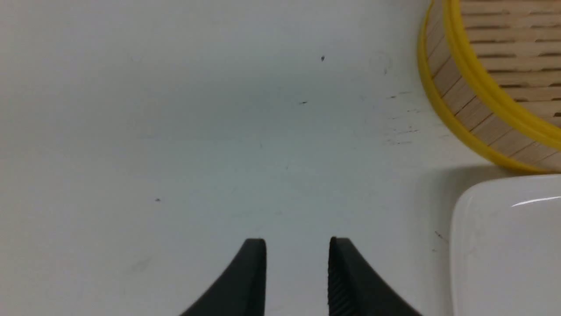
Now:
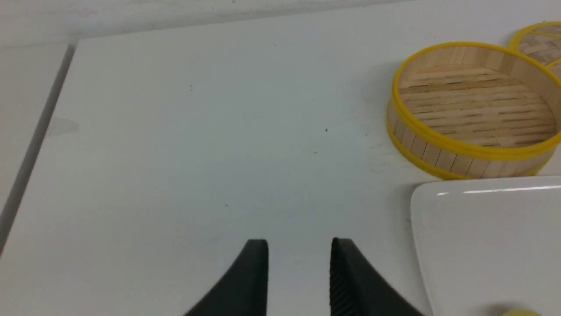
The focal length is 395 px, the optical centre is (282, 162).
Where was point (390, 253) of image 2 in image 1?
[411, 285]
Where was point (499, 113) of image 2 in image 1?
out of view
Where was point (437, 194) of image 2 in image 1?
[487, 191]
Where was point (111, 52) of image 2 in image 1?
out of view
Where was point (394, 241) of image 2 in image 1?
[418, 264]
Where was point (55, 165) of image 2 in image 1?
out of view
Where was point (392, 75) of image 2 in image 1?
out of view
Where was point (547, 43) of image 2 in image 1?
out of view
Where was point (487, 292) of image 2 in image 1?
out of view
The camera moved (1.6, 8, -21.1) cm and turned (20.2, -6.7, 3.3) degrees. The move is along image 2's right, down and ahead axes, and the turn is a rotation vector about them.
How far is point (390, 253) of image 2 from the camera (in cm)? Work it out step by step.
In image 1: (411, 285)
Lens distortion: small
Corrected for the turn = (411, 285) rotated by (-20.2, 6.7, -3.3) degrees = (512, 466)
Parallax in y = 466 - 253 = 213 px
Pixels from centre = 466 - 162 = 304 px
Depth = (focal length * move down - pixels from centre * move ahead) / parallax = (395 * 8 - 304 * (-21.1)) / 213 = (3160 - (-6414.4)) / 213 = 9574.4 / 213 = 45.0 cm
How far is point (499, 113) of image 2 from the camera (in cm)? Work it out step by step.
In image 1: out of view, so can't triangulate
Depth: about 53.9 cm
